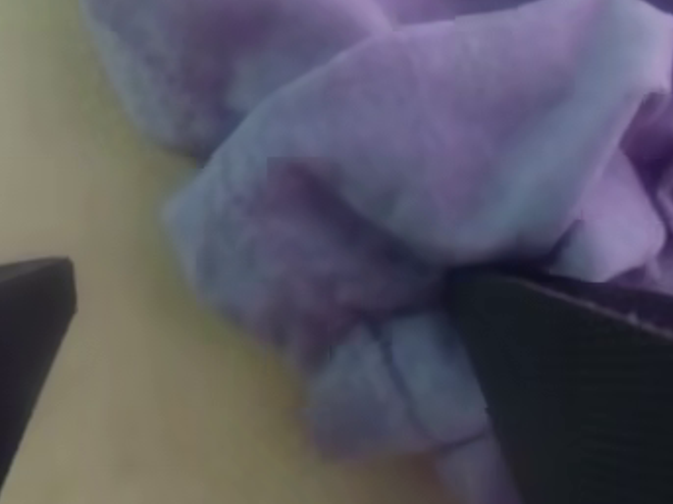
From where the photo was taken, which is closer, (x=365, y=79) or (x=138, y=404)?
(x=365, y=79)

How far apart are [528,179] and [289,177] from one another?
0.04 m

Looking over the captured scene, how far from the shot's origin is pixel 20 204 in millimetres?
132

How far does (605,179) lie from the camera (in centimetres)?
10.1

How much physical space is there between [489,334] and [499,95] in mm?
36

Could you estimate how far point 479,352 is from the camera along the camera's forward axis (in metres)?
0.10

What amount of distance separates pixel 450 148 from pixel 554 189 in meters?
0.02

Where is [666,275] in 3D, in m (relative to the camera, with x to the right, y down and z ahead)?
(0.061, 0.007, 0.116)

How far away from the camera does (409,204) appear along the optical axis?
0.327 ft

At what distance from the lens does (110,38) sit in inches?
4.45

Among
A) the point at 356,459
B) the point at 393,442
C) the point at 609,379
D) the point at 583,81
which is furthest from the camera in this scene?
the point at 356,459

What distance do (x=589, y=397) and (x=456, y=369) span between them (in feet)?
0.12

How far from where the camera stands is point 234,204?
0.10 meters

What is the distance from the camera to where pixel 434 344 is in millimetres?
114

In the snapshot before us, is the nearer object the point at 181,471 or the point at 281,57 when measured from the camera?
the point at 281,57

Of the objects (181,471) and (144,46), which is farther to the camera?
(181,471)

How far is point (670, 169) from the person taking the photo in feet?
0.36

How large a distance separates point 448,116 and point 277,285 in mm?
38

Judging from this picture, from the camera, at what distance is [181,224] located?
0.366 feet

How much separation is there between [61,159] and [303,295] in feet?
0.20

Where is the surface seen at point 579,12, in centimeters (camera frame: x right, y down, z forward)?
(3.9, -3.5, 9.5)

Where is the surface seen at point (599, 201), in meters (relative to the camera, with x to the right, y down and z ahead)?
(0.041, -0.006, 0.100)

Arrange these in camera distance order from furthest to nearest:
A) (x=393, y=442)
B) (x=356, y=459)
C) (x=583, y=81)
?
(x=356, y=459)
(x=393, y=442)
(x=583, y=81)
